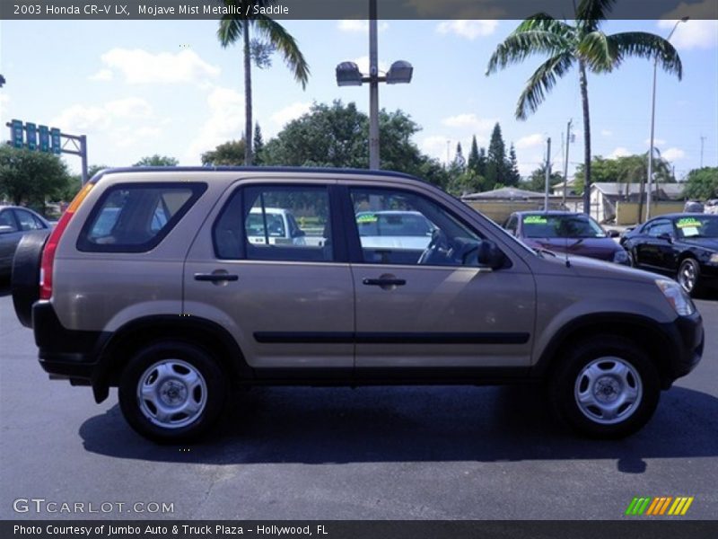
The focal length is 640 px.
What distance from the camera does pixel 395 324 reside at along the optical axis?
430 cm

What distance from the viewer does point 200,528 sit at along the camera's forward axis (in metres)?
3.36

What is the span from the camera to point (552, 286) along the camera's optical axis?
4.35m

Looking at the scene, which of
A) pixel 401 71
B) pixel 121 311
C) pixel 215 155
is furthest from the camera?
pixel 215 155

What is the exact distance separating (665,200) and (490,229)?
69.9 meters

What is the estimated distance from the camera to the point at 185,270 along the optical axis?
13.9 ft

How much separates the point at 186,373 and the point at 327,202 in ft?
4.99

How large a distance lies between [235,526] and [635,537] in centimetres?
207

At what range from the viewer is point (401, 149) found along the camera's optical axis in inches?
1478

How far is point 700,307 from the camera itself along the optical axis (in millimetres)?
10062

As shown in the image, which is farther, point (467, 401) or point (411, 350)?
point (467, 401)

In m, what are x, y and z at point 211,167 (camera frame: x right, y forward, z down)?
(-1.06, 4.60, -0.73)

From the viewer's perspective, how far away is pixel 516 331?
14.3ft

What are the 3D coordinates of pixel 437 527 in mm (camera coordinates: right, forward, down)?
(411, 3348, 1351)

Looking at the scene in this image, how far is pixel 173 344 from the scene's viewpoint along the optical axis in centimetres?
435

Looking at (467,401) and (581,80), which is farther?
(581,80)

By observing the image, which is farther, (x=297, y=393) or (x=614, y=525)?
(x=297, y=393)

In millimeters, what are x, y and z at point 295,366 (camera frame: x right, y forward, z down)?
(-432, 4367, 665)

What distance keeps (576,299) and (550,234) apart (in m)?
6.92

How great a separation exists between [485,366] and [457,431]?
0.62 metres

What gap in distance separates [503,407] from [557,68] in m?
15.6

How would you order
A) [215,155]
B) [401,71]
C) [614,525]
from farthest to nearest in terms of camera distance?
[215,155]
[401,71]
[614,525]

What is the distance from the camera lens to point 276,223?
15.1 feet
